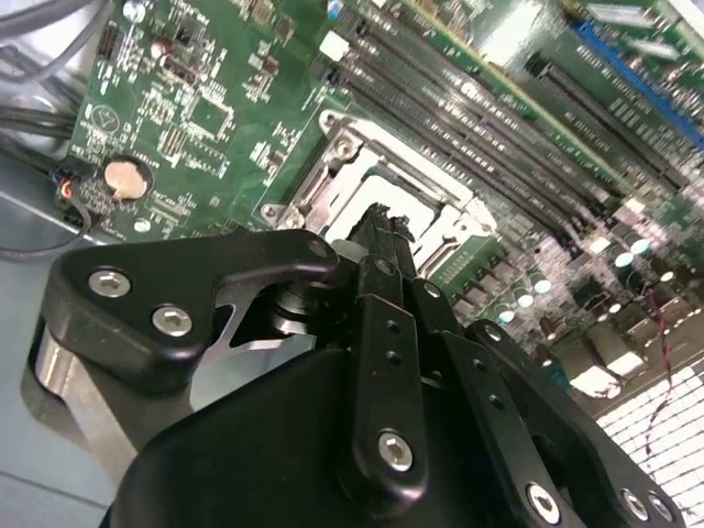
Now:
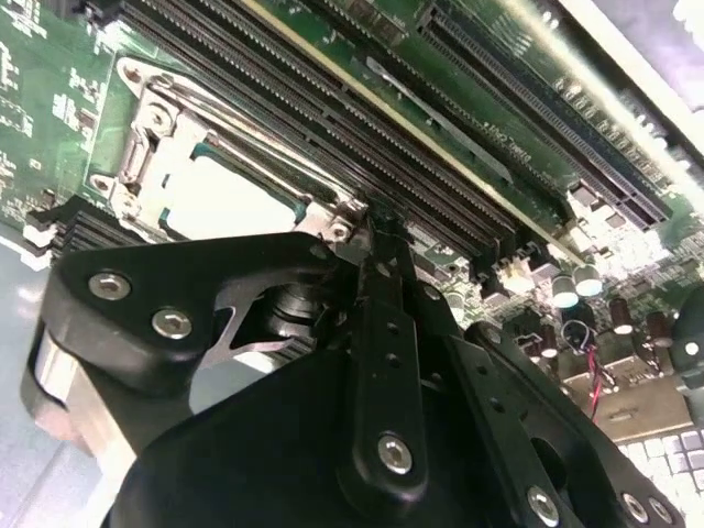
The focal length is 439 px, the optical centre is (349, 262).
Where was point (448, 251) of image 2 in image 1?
[535, 236]
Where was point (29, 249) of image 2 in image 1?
hidden
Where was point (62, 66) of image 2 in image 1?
[272, 121]
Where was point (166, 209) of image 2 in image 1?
[326, 226]
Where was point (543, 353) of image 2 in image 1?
[611, 309]
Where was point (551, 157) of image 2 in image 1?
[609, 155]
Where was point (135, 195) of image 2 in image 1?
[304, 215]
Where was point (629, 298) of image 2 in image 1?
[663, 257]
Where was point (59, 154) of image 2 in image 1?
[240, 190]
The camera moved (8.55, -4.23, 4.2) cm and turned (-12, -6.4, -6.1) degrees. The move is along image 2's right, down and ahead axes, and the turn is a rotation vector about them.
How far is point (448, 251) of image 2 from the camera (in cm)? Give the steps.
Same point in image 1: (535, 236)
Lens distortion: small
With the camera's turn undone = (535, 236) rotated by (12, 6.4, 6.1) degrees = (610, 162)
Parallax in x = 610 − 448 = 162 px
Pixels from centre = 610 − 349 = 261 px
Depth = (focal length × move right − pixels from centre × move ahead) / parallax = (439 × 8.55 − 261 × 4.2) / 162 = (3753.45 − 1096.2) / 162 = 2657.25 / 162 = 16.4 cm
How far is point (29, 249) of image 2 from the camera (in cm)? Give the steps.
Same point in image 1: hidden, so can't triangulate
Estimated depth ≈ 18.0 cm
